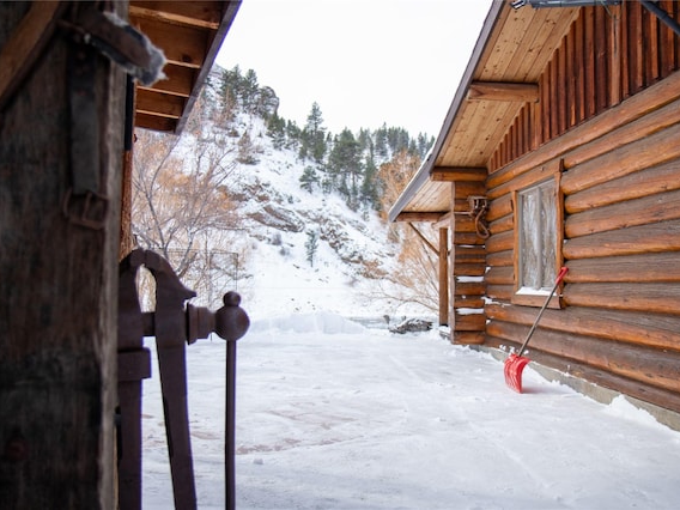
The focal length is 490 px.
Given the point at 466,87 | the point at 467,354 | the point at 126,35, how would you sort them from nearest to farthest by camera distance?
the point at 126,35
the point at 466,87
the point at 467,354

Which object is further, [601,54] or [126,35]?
[601,54]

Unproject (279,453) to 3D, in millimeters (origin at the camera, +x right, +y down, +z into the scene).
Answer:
(-440, 1442, 3558)

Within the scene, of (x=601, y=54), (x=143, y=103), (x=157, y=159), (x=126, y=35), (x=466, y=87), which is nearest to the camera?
(x=126, y=35)

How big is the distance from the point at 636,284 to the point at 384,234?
4702cm

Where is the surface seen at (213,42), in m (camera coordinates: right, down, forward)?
(-0.77, -1.30, 2.99)

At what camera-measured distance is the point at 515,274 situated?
24.6 feet

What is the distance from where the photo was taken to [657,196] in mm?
4387

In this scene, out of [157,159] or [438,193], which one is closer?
[438,193]

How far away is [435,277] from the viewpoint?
1599 centimetres

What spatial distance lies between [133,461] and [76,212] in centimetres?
73

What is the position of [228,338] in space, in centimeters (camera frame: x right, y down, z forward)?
(-33, 25, 146)

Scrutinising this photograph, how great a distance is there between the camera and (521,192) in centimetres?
750

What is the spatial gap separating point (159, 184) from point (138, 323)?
12532 mm

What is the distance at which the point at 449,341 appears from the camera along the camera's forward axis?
1025cm

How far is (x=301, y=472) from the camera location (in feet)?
10.4

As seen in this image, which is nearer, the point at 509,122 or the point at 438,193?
the point at 509,122

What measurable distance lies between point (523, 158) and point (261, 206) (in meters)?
40.7

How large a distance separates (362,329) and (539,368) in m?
6.59

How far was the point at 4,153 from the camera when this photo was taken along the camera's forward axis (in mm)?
982

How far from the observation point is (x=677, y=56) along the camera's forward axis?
418 cm

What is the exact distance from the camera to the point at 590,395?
5.35 metres

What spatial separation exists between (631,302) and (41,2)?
5.15 meters
